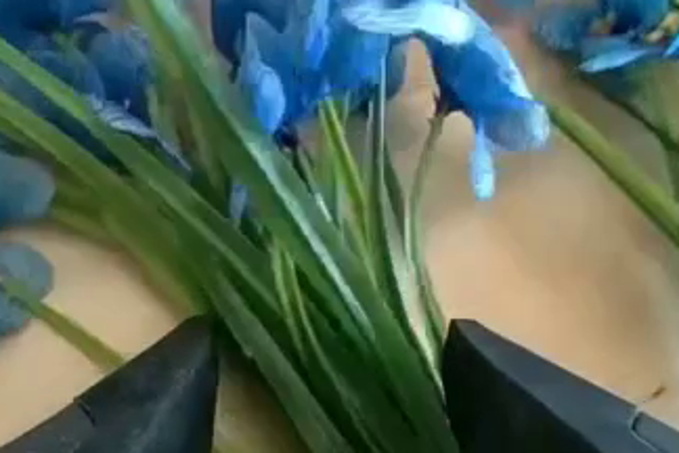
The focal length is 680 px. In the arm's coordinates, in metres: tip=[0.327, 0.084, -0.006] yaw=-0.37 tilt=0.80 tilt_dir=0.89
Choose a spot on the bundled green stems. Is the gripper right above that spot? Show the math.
Bundled green stems: pixel (346, 311)
Going straight down, the gripper lands at: (310, 351)
Gap right in the image ≈ 0.000 m
Gap up in the image ≈ 0.003 m
Image right, in the arm's axes = (cos(yaw), sin(yaw)) = (cos(-0.37), sin(-0.37)) = (0.932, -0.362)
Image up, in the arm's axes = (-sin(yaw), cos(yaw)) = (0.362, 0.932)
Move = gap right · image right + gap up · image up = 0.000 · (0.932, -0.362) + 0.003 · (0.362, 0.932) = (0.001, 0.003) m
Goal = tip + move = (0.327, 0.084) + (0.001, 0.003) = (0.328, 0.087) m
Length of the move = √(0.001² + 0.003²) = 0.003 m
Lined up (within 0.02 m)? 0.003 < 0.02, so yes
